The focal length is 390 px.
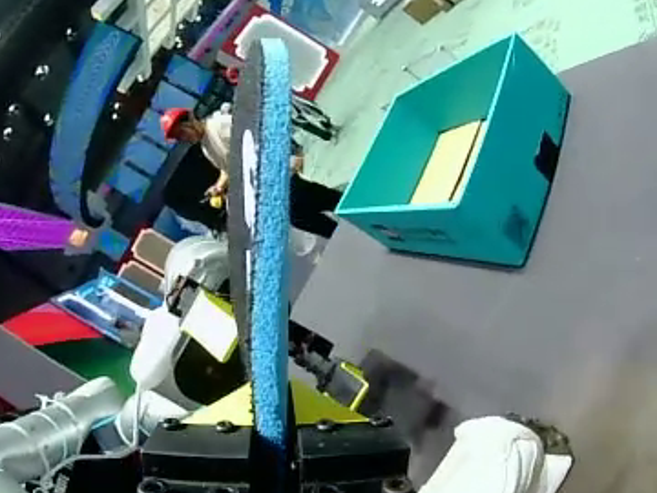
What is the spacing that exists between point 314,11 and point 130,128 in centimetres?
460.7

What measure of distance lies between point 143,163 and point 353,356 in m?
7.58

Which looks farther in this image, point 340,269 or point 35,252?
point 35,252

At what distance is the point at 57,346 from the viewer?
4413 mm

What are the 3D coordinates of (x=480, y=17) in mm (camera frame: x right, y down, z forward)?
(1449, -2032, 2872)

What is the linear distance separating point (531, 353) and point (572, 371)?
0.06 m

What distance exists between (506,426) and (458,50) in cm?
342.3

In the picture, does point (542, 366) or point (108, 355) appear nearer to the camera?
point (542, 366)

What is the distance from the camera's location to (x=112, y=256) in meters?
7.07

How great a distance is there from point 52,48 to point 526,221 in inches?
319.64

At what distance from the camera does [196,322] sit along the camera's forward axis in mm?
197

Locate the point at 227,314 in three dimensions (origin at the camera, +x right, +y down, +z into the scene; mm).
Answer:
(-51, 35, 189)

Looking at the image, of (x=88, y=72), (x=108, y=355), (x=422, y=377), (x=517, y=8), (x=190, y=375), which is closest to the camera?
(x=190, y=375)

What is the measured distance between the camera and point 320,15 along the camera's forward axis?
721.6 centimetres

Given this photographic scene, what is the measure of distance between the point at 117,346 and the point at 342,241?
590.4 cm

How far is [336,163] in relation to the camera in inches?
176.55

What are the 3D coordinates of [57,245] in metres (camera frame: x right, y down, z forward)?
(-5.634, -0.011, 6.685)

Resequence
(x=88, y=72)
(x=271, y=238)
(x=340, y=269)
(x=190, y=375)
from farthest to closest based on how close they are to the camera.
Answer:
1. (x=88, y=72)
2. (x=340, y=269)
3. (x=190, y=375)
4. (x=271, y=238)

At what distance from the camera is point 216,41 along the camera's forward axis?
733.2 cm

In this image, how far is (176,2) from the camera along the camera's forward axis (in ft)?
22.54

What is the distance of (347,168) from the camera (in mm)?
4108

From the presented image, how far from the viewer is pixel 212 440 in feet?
0.25

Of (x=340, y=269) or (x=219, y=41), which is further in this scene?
(x=219, y=41)
